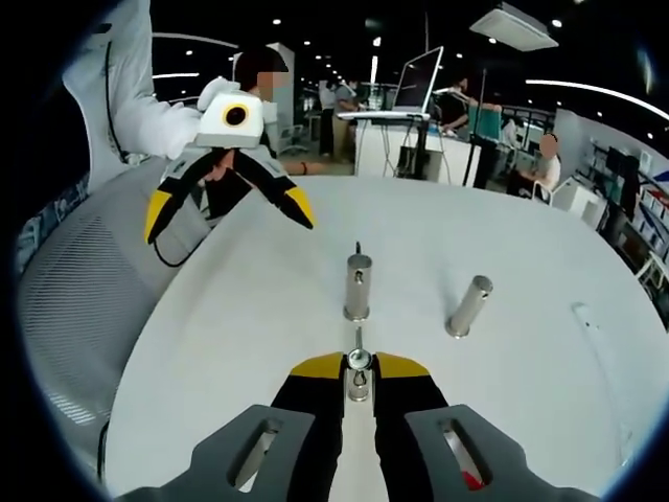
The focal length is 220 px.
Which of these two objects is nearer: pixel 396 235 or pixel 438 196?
pixel 396 235

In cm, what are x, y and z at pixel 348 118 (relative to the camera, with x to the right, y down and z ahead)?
(0.0, -37.2, 52.1)

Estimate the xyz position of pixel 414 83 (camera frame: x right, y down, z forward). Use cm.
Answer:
(22.3, -58.2, 55.6)

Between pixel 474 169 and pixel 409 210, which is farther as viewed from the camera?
pixel 474 169

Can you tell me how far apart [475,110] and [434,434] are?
6.566ft

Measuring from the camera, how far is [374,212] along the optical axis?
0.382 metres

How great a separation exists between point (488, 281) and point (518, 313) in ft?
0.372

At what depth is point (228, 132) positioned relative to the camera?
0.185m

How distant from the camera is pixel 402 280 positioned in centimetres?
24.8

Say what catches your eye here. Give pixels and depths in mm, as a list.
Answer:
- monitor [423, 78]: 489 mm

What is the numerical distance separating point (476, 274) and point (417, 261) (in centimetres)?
8.3

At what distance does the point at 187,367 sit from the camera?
145 mm

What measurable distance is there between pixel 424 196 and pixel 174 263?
0.501 meters

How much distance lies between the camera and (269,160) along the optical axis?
229mm

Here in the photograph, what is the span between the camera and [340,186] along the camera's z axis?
0.480 meters

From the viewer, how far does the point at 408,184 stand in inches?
20.25

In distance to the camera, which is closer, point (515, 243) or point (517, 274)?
point (517, 274)

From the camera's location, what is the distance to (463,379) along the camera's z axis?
0.150 m
